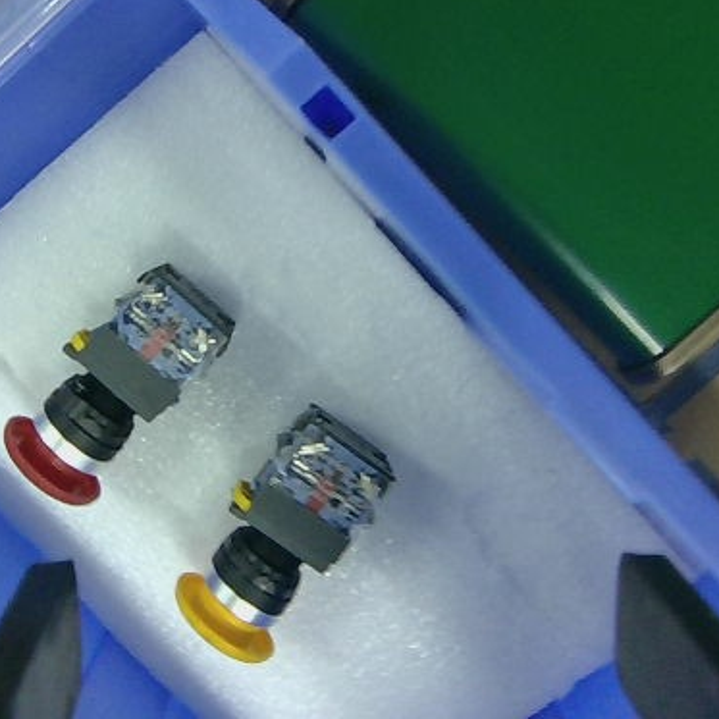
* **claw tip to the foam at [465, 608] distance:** 175 mm
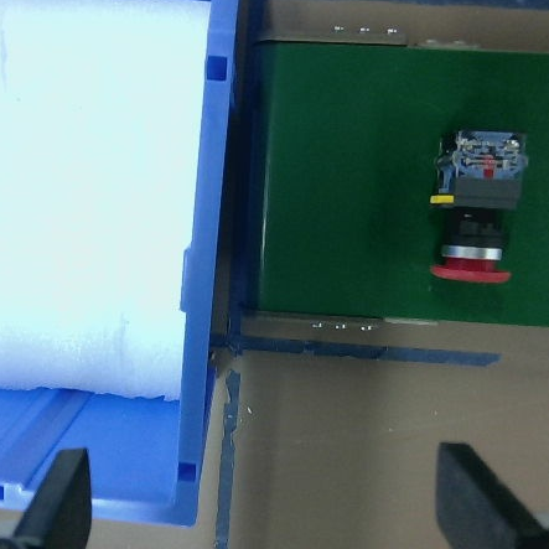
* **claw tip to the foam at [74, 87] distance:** 274 mm
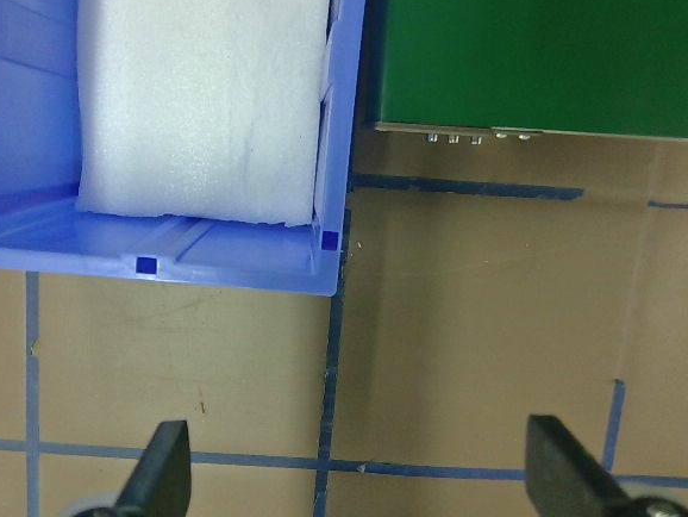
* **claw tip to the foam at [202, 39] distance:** 298 mm
